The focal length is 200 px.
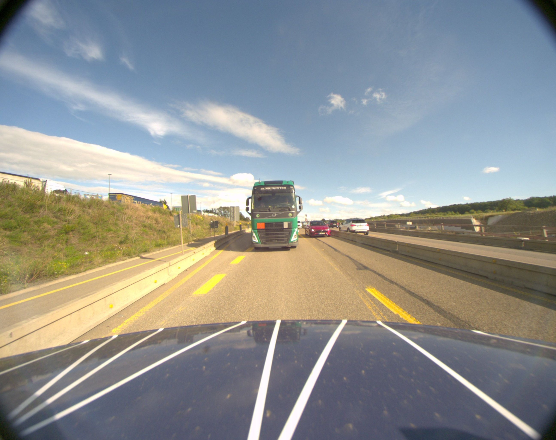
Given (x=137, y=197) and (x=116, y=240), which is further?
(x=137, y=197)

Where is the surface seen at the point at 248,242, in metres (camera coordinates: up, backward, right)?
(-1.63, -16.15, -2.50)

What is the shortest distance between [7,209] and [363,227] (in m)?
20.7

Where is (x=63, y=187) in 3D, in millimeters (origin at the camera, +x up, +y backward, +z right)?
(4999, -27973, -30859)

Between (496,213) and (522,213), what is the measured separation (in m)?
10.9

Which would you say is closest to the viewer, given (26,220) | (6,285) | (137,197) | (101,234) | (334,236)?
(6,285)

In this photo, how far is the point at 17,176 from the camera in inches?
928

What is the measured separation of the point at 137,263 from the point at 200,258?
2.63 m

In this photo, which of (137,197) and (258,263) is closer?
(258,263)

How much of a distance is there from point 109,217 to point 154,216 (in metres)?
5.54

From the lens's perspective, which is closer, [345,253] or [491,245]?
[345,253]

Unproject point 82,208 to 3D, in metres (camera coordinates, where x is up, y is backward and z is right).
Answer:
(0.97, -14.19, -14.26)

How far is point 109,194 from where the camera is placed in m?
37.0

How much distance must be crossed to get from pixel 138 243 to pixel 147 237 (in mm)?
5309

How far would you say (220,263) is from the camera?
26.2ft

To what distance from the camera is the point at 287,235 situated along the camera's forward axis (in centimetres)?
1022

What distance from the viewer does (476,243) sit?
1231 cm

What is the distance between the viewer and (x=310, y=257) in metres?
8.75

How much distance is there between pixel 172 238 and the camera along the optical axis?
13.0 meters

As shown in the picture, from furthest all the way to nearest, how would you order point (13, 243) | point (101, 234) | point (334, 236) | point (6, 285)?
point (334, 236), point (101, 234), point (13, 243), point (6, 285)

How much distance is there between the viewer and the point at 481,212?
3135 inches

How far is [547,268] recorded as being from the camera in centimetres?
164

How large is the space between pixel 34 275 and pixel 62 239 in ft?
22.2
